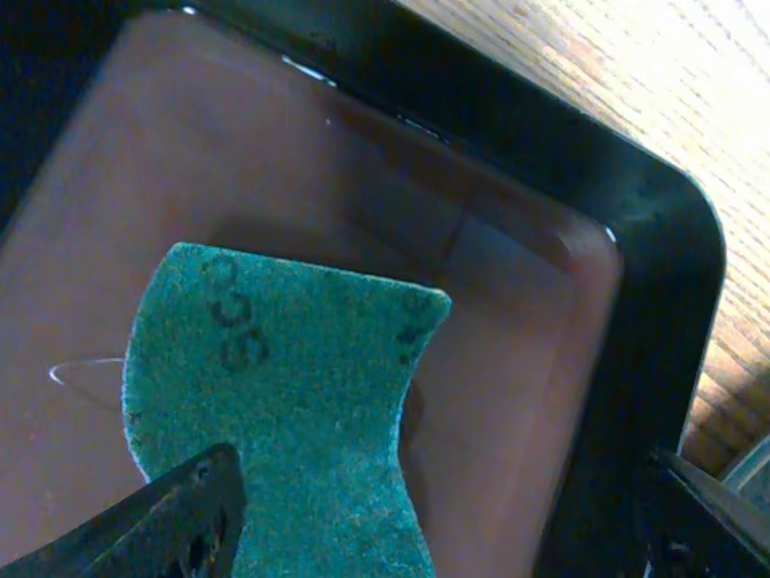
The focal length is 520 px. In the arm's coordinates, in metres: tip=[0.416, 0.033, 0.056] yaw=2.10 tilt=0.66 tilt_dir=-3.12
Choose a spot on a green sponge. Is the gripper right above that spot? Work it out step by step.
Green sponge: at (292, 400)
Where the gripper would land: (382, 439)
Error right in the picture ≈ -0.023 m
Error up in the picture ≈ 0.011 m
Picture right, in the arm's axes = (cos(yaw), sin(yaw)) = (cos(2.10), sin(2.10)) = (-0.505, 0.863)
Picture up, in the arm's axes = (-sin(yaw), cos(yaw)) = (-0.863, -0.505)
Move = error right × picture right + error up × picture up = -0.023 × (-0.505, 0.863) + 0.011 × (-0.863, -0.505) = (0.002, -0.025) m
Target = tip + move = (0.416, 0.033) + (0.002, -0.025) = (0.418, 0.008) m
Length of the move = √(0.002² + (-0.025)²) = 0.025 m
Lined up (within 0.02 m)? 0.025 ≥ 0.02, so no
